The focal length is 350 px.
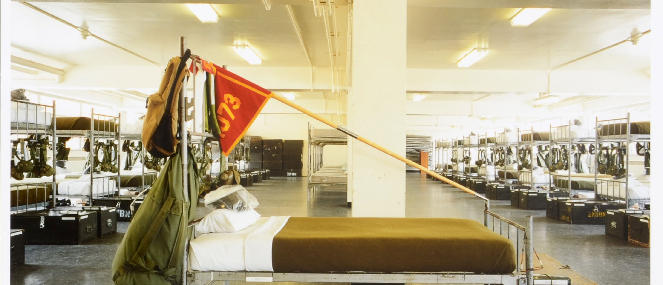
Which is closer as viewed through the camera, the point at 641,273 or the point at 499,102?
the point at 641,273

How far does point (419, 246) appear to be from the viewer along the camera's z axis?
275cm

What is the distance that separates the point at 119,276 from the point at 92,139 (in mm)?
4984

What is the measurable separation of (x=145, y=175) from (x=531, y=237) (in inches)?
367

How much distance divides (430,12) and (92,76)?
1001 cm

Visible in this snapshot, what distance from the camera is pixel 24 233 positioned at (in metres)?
4.60

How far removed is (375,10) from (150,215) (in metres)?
3.05

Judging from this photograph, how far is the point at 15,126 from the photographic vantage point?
17.3 ft

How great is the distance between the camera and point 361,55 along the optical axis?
3.94 metres

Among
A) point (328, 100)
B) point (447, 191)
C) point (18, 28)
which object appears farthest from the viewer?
point (328, 100)

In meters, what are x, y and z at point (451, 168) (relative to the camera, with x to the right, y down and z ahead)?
(7.18, 1.55, 21.23)

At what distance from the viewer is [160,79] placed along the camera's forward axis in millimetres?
10789

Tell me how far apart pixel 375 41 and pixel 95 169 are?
279 inches

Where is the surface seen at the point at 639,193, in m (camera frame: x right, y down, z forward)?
(6.52, 1.08, 7.48)

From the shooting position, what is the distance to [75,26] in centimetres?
733

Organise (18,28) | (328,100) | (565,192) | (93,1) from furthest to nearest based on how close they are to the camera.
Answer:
(328,100) → (565,192) → (18,28) → (93,1)

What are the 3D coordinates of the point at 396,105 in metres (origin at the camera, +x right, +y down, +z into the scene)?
(0.72, -0.41, 3.89)

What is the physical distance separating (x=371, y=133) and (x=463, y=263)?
1653 millimetres

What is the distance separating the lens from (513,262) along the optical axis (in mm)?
2744

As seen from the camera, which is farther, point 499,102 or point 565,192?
point 499,102

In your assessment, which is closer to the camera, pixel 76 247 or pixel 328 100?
pixel 76 247

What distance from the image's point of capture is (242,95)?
3.59 meters

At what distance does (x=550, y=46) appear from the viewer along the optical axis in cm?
846
